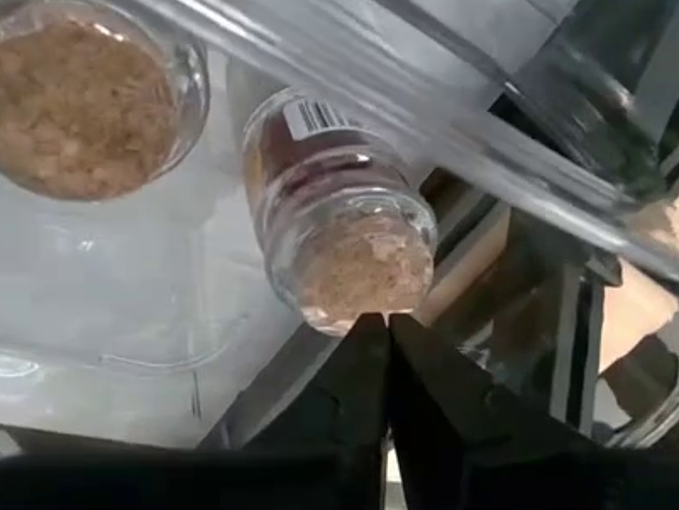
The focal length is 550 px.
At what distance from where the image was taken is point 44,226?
0.164 m

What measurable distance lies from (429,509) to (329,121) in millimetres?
92

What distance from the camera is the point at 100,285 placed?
0.185 m

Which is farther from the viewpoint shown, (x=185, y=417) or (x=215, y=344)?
(x=185, y=417)

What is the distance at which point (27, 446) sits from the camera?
0.221 meters

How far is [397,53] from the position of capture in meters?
0.155

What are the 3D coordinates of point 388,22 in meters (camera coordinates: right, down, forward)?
(0.013, -0.063, 0.148)

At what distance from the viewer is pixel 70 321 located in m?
0.192

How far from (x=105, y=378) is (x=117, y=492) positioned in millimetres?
198

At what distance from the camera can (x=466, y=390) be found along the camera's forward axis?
73 millimetres

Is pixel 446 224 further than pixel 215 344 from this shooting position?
No

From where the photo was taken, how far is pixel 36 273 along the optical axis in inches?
6.90

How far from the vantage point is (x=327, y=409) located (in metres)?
0.067

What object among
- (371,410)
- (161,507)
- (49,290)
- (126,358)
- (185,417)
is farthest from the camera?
(185,417)

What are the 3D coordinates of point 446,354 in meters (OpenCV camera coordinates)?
(0.016, 0.015, 0.086)

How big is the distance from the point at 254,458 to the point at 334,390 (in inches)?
1.50

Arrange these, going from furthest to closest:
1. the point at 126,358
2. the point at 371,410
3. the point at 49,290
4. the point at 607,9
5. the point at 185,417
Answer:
1. the point at 185,417
2. the point at 126,358
3. the point at 49,290
4. the point at 607,9
5. the point at 371,410

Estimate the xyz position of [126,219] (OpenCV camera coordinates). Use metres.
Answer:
(-0.066, -0.011, 0.170)

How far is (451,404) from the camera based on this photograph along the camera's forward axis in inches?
2.73

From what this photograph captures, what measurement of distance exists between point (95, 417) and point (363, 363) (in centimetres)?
18.9

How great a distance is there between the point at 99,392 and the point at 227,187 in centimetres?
11.0

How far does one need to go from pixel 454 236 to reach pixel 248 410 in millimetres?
118

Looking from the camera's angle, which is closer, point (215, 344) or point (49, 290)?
point (49, 290)
